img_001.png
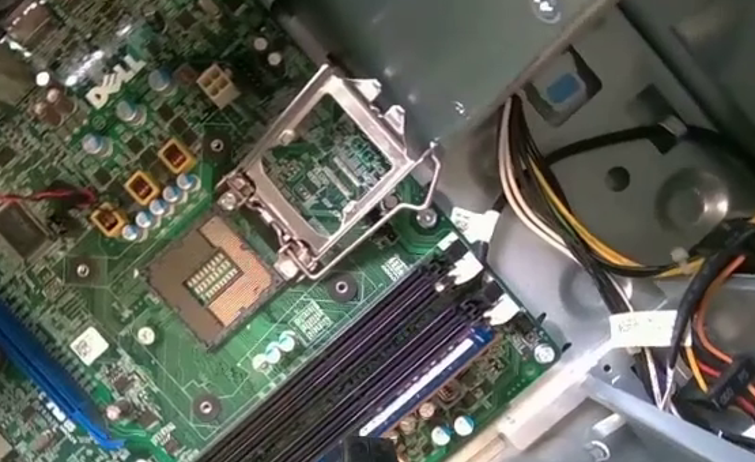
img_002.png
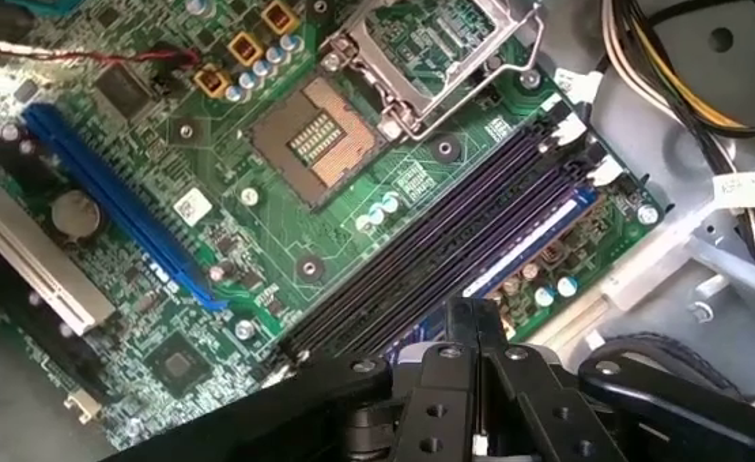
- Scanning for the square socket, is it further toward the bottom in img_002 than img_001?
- No.
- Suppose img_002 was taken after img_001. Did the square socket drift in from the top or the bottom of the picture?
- The bottom.
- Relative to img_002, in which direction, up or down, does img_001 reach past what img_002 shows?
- Up.
